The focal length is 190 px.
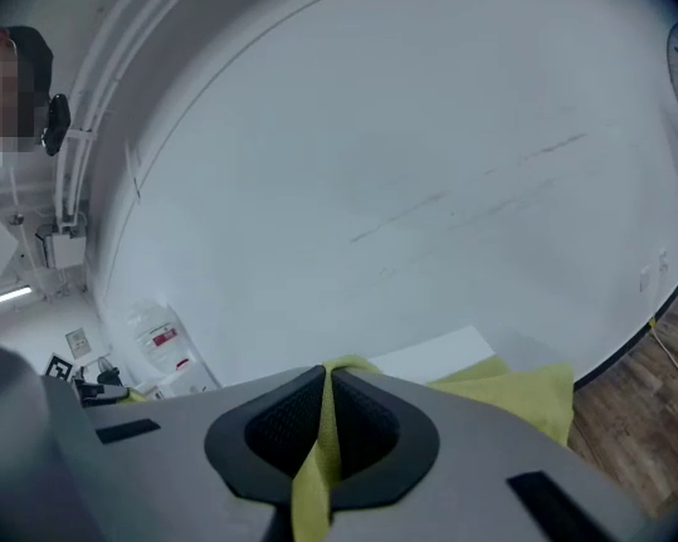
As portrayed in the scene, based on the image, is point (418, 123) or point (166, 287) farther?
point (166, 287)

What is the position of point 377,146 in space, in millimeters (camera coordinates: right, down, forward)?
(123, -390, 528)

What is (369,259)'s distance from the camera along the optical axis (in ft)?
2.004

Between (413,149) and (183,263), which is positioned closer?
(413,149)

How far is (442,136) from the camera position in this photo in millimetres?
469

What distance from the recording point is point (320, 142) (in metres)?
0.571

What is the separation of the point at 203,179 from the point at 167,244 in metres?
0.508

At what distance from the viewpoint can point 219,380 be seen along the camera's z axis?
3.397ft

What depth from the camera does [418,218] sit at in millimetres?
544

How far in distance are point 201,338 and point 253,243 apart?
2.546ft

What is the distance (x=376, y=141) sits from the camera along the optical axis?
0.525 m

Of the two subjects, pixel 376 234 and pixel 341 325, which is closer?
pixel 376 234

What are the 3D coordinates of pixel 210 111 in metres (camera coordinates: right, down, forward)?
(-0.619, -0.779, 0.651)

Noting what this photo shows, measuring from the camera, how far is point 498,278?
502mm

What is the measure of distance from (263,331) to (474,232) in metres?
0.901

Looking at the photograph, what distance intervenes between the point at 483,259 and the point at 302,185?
641 millimetres

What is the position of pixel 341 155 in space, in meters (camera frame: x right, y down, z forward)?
(0.009, -0.377, 0.563)

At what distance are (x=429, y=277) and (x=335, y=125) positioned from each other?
589 millimetres

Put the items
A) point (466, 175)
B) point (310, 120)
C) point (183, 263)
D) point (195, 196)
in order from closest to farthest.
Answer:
point (466, 175), point (310, 120), point (195, 196), point (183, 263)

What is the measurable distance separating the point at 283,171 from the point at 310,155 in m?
0.114

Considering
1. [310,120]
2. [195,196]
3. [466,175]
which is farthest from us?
[195,196]

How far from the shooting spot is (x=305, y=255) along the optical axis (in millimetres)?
671

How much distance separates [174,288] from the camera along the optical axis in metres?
0.973
